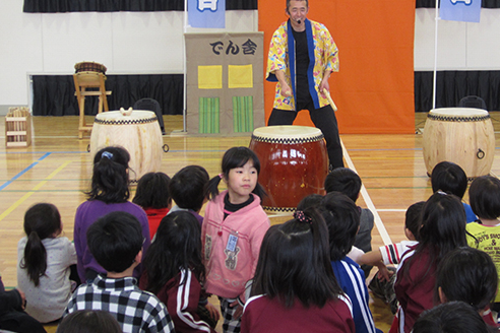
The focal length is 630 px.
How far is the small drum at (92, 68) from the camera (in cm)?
702.0
